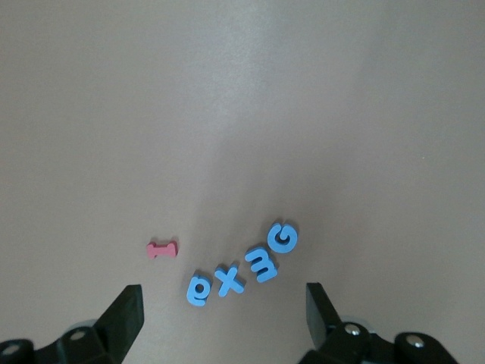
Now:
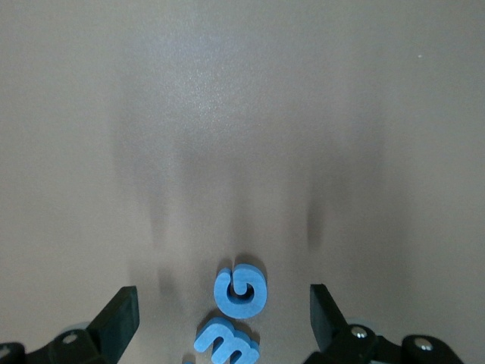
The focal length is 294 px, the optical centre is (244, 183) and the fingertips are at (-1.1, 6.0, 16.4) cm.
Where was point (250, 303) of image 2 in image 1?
[284, 246]
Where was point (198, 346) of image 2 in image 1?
[247, 258]
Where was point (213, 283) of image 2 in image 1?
[269, 228]
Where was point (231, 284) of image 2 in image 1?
[279, 232]
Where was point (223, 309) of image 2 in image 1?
[269, 243]
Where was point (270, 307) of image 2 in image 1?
[293, 252]
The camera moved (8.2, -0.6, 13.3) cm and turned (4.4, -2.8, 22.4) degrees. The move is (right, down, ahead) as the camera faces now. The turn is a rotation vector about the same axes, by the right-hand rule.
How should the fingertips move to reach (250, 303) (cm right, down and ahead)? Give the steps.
In image 1: (284, 246)
Lens distortion: small
Without the rotation = (284, 246) rotated by (-4.4, 2.8, -22.4) degrees = (325, 247)
Parallax in x = 325 − 250 = 75 px
Pixels from centre = 325 − 244 = 81 px
Depth = (focal length × move right − pixels from centre × move ahead) ÷ parallax = (294 × 8.2 − 81 × 13.3) ÷ 75 = (2410.8 − 1077.3) ÷ 75 = 1333.5 ÷ 75 = 17.8 cm
Right of the camera = (x − centre x) × depth ÷ focal length = (250 − 244) × 17.8 ÷ 294 = 0.4 cm
Down from the camera = (y − centre y) × depth ÷ focal length = (303 − 183) × 17.8 ÷ 294 = 7.3 cm
Offset = (right, down, depth) − fingertips = (0.4, 7.3, 17.8) − (-1.1, 6.0, 16.4) = (1.5, 1.3, 1.4) cm
Between the fingers? maybe
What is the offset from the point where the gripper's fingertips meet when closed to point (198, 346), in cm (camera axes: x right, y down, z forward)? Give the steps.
In image 1: (247, 258)
Lens distortion: small
Without the rotation = (247, 258) rotated by (-4.4, 2.8, -22.4) degrees = (295, 273)
Parallax in x = 295 − 198 = 97 px
Pixels from centre = 295 − 244 = 51 px
Depth = (focal length × move right − pixels from centre × move ahead) ÷ parallax = (294 × 8.2 − 51 × 13.3) ÷ 97 = (2410.8 − 678.3) ÷ 97 = 1732.5 ÷ 97 = 17.9 cm
Right of the camera = (x − centre x) × depth ÷ focal length = (198 − 244) × 17.9 ÷ 294 = -2.8 cm
Down from the camera = (y − centre y) × depth ÷ focal length = (346 − 183) × 17.9 ÷ 294 = 9.9 cm
Offset = (right, down, depth) − fingertips = (-2.8, 9.9, 17.9) − (-1.1, 6.0, 16.4) = (-1.7, 3.9, 1.5) cm
Between the fingers? no
